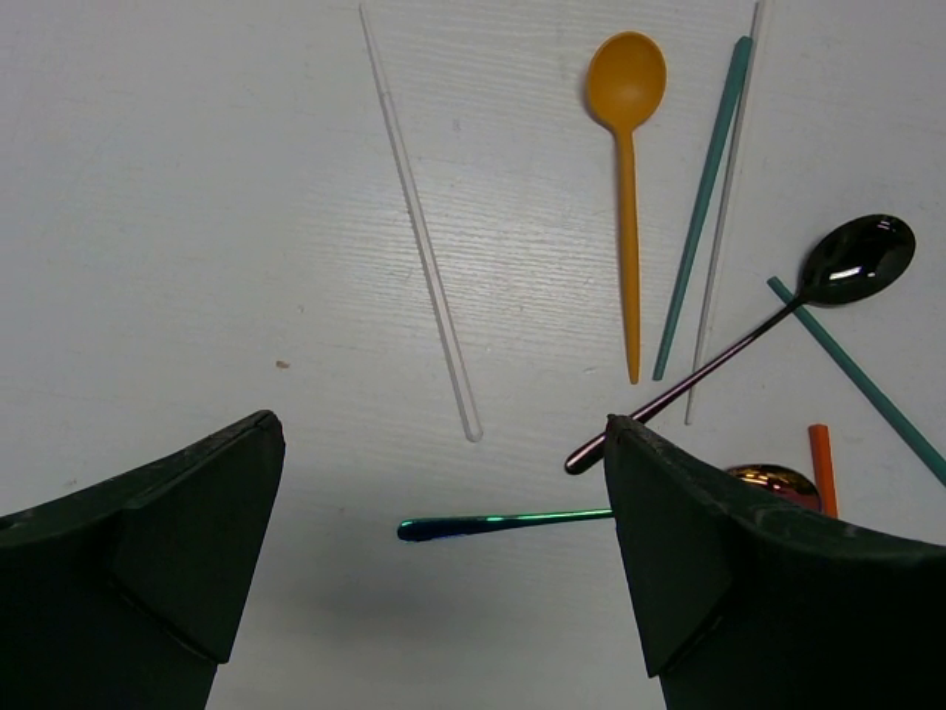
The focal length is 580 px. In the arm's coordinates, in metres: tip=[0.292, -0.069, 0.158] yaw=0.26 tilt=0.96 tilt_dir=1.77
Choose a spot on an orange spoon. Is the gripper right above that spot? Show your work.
Orange spoon: pixel (625, 82)
Where the gripper would land: (429, 413)
Error right in the picture ≈ 0.098 m
Error up in the picture ≈ 0.170 m
Picture right, in the arm's axes = (cos(yaw), sin(yaw)) = (cos(0.26), sin(0.26)) = (0.966, 0.257)
Picture up, in the arm's axes = (-sin(yaw), cos(yaw)) = (-0.257, 0.966)
Move = error right * picture right + error up * picture up = 0.098 * (0.966, 0.257) + 0.170 * (-0.257, 0.966) = (0.051, 0.189) m
New position = tip + move = (0.292, -0.069) + (0.051, 0.189) = (0.343, 0.120) m
Length of the move = sqrt(0.051^2 + 0.189^2) = 0.196 m
Lined up (within 0.02 m)? 0.196 >= 0.02, so no
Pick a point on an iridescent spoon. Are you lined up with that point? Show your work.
Iridescent spoon: pixel (784, 481)
Where the gripper would land: (429, 413)
Error right in the picture ≈ 0.175 m
Error up in the picture ≈ -0.032 m
Picture right, in the arm's axes = (cos(yaw), sin(yaw)) = (cos(0.26), sin(0.26)) = (0.966, 0.257)
Picture up, in the arm's axes = (-sin(yaw), cos(yaw)) = (-0.257, 0.966)
Move = error right * picture right + error up * picture up = 0.175 * (0.966, 0.257) + (-0.032) * (-0.257, 0.966) = (0.177, 0.014) m
New position = tip + move = (0.292, -0.069) + (0.177, 0.014) = (0.469, -0.055) m
Length of the move = sqrt(0.177^2 + 0.014^2) = 0.178 m
Lined up (within 0.02 m)? 0.178 >= 0.02, so no
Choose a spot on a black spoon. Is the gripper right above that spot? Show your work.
Black spoon: pixel (865, 255)
Where the gripper would land: (429, 413)
Error right in the picture ≈ 0.216 m
Error up in the picture ≈ 0.080 m
Picture right, in the arm's axes = (cos(yaw), sin(yaw)) = (cos(0.26), sin(0.26)) = (0.966, 0.257)
Picture up, in the arm's axes = (-sin(yaw), cos(yaw)) = (-0.257, 0.966)
Move = error right * picture right + error up * picture up = 0.216 * (0.966, 0.257) + 0.080 * (-0.257, 0.966) = (0.188, 0.133) m
New position = tip + move = (0.292, -0.069) + (0.188, 0.133) = (0.480, 0.064) m
Length of the move = sqrt(0.188^2 + 0.133^2) = 0.230 m
Lined up (within 0.02 m)? 0.230 >= 0.02, so no
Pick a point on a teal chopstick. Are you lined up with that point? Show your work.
Teal chopstick: pixel (889, 410)
Where the gripper would land: (429, 413)
Error right in the picture ≈ 0.245 m
Error up in the picture ≈ 0.002 m
Picture right, in the arm's axes = (cos(yaw), sin(yaw)) = (cos(0.26), sin(0.26)) = (0.966, 0.257)
Picture up, in the arm's axes = (-sin(yaw), cos(yaw)) = (-0.257, 0.966)
Move = error right * picture right + error up * picture up = 0.245 * (0.966, 0.257) + 0.002 * (-0.257, 0.966) = (0.236, 0.065) m
New position = tip + move = (0.292, -0.069) + (0.236, 0.065) = (0.528, -0.004) m
Length of the move = sqrt(0.236^2 + 0.065^2) = 0.245 m
Lined up (within 0.02 m)? 0.245 >= 0.02, so no
